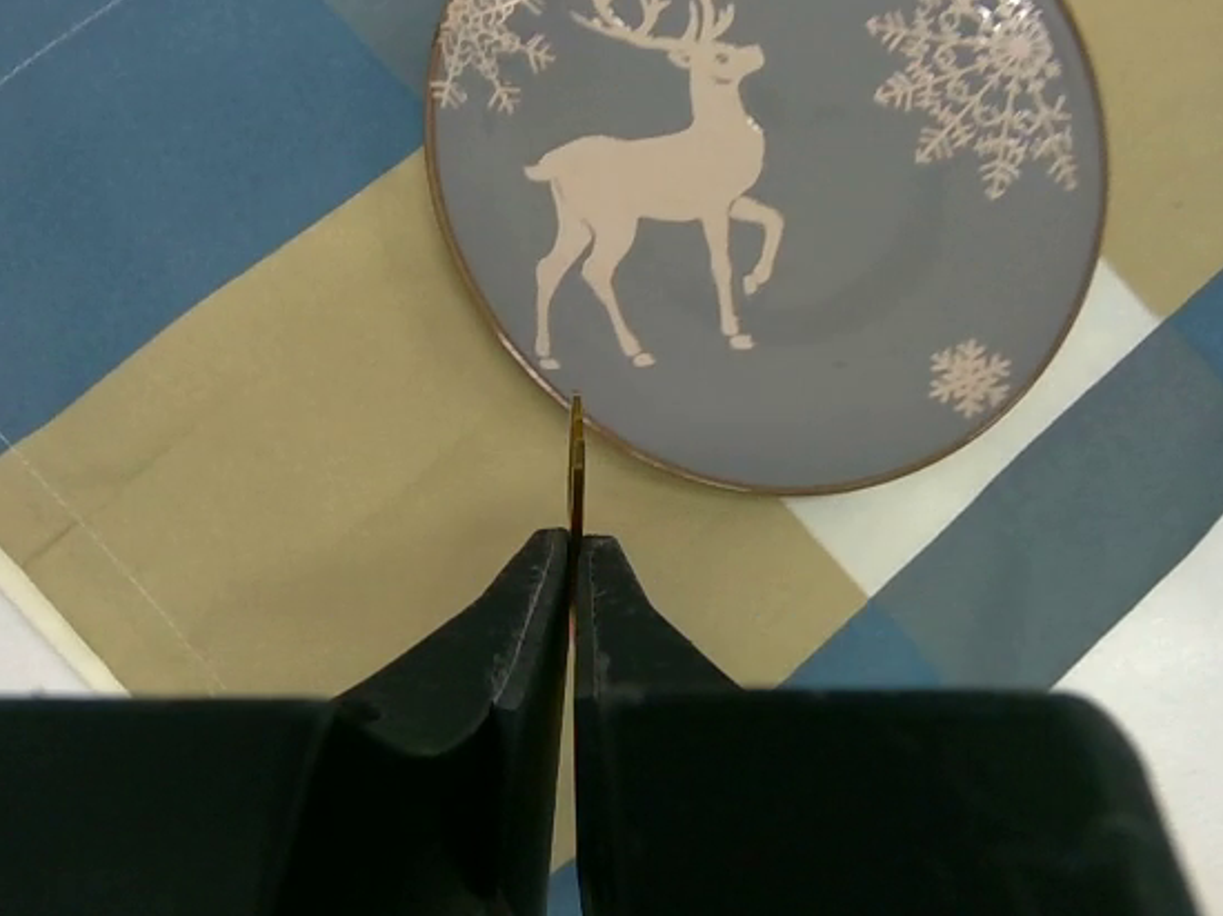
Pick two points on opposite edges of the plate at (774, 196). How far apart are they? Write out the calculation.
Physical span ≈ 20.8 cm
Edge pixels: (436, 201), (1101, 201)
Span in the image = 1101 - 436 = 665 px
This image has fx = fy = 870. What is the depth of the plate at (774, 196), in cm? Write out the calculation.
Distance = focal length * physical span / span in the image = 870 * 20.8 / 665 = 27.2 cm
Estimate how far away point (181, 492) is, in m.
0.25
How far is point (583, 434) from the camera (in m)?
0.26
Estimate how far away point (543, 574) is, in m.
0.12
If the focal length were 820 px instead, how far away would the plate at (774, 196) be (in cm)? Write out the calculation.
Distance = focal length * physical span / span in the image = 820 * 20.8 / 665 = 25.6 cm
